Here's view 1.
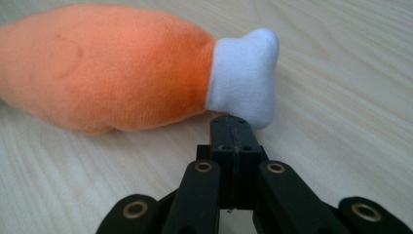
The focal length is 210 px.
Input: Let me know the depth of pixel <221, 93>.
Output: Around 9.1cm.
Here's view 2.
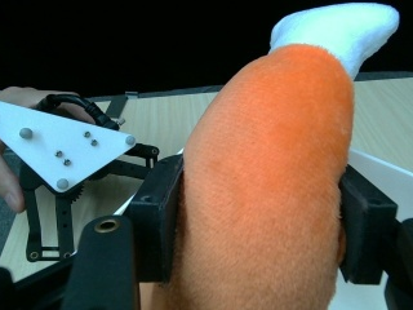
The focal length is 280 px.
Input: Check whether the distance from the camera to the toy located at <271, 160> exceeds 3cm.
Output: Yes.
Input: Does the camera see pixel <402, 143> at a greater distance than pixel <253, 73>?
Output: Yes.
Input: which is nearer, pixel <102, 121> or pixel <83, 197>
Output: Pixel <102, 121>.
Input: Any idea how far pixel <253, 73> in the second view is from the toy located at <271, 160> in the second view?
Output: Around 3.0cm.
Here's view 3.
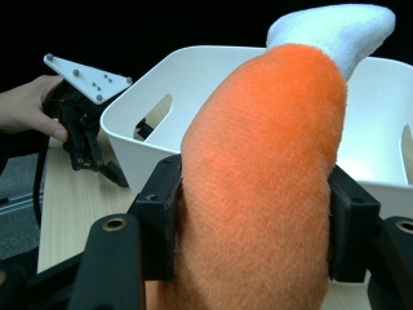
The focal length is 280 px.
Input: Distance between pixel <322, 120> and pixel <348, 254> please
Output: Around 3.7cm.
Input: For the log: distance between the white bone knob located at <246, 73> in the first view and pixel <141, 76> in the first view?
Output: Around 4.6cm.
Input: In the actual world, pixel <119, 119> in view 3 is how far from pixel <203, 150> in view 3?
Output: Around 19.6cm.
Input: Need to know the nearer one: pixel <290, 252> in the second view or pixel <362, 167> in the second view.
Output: Pixel <290, 252> in the second view.
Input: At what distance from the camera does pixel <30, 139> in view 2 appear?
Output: Around 17.7cm.
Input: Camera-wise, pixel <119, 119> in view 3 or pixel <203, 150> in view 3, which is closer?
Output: Pixel <203, 150> in view 3.
